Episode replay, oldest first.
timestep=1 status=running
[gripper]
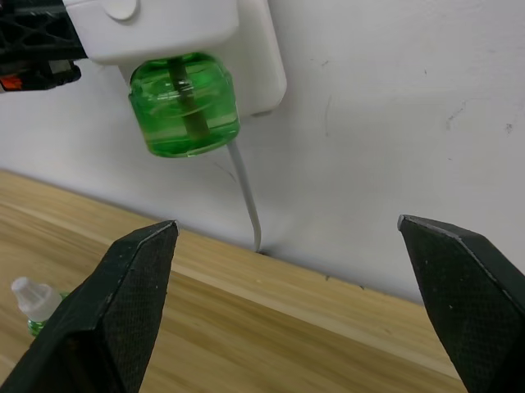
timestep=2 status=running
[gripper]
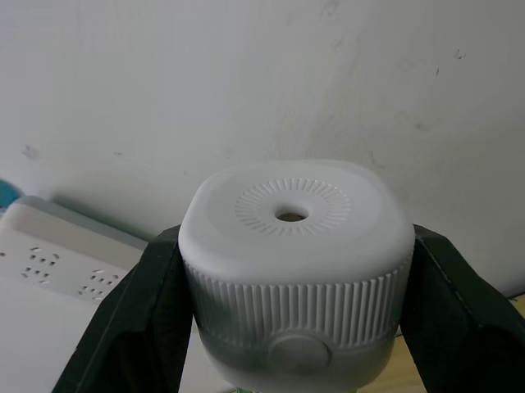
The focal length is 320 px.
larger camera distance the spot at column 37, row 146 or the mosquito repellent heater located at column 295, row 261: the spot at column 37, row 146
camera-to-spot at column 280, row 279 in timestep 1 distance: 337 millimeters
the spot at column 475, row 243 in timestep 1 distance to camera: 74 millimeters
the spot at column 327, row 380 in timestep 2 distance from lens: 74 millimeters
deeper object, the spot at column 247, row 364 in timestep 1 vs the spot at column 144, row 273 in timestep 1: the spot at column 247, row 364 in timestep 1
